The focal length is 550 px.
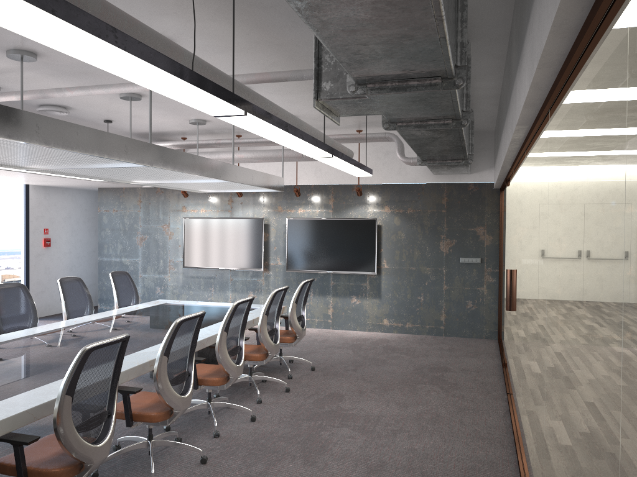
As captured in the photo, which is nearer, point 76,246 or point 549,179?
point 549,179

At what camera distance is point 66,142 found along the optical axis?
3.69 m

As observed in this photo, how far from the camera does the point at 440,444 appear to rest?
15.0ft

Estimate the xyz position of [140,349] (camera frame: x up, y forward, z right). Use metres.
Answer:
(-0.94, 4.66, -1.51)

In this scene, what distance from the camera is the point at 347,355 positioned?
771cm

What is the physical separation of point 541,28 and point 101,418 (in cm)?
301

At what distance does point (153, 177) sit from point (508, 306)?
4020mm

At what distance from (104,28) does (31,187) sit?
9610mm

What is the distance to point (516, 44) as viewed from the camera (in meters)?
3.58

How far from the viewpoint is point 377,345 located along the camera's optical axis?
838cm

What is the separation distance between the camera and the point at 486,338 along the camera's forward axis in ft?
29.3

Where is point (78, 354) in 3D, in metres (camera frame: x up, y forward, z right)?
(-0.62, 2.94, -1.28)

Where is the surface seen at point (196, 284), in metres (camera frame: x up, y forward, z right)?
(-0.86, 10.39, -2.29)

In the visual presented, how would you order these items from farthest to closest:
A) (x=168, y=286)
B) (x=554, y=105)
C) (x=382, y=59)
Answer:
(x=168, y=286) → (x=382, y=59) → (x=554, y=105)

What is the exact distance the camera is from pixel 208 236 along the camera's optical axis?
10160 mm

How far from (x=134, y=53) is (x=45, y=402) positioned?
2.18 metres

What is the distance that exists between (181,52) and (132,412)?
2.49 m

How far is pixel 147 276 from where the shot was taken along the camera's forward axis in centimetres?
1068

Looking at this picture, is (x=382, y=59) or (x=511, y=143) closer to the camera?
(x=382, y=59)

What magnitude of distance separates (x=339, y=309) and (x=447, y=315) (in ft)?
6.00

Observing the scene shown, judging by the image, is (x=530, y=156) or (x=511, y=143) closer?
(x=530, y=156)

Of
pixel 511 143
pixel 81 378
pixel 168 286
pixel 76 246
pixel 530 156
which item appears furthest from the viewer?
pixel 76 246

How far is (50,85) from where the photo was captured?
20.2ft
